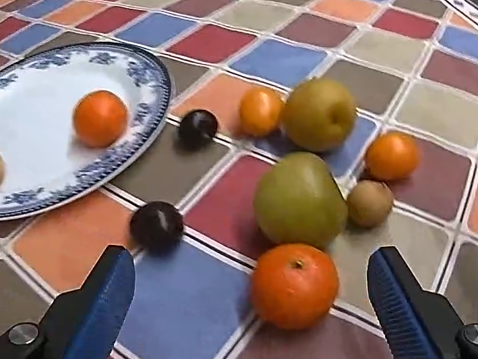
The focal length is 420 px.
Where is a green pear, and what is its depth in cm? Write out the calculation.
Pixel: (298, 204)
Edges: (258, 225), (336, 184)
Apparent span = sqrt((336 - 258)**2 + (225 - 184)**2) = 88 px
Physical span ~ 4.3 cm
Distance from the camera = focal length * physical span / apparent span = 420 * 4.3 / 88 = 20.5 cm
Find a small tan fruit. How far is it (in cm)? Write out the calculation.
Pixel: (369, 200)
Edges: (358, 226), (380, 182)
Apparent span = sqrt((380 - 358)**2 + (226 - 182)**2) = 49 px
Physical span ~ 2.7 cm
Distance from the camera = focal length * physical span / apparent span = 420 * 2.7 / 49 = 23.1 cm
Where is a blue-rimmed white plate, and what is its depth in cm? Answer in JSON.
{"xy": [17, 112], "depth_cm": 32.0}
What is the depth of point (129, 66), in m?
0.350
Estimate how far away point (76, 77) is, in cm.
35.4
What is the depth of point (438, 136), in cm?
28.5
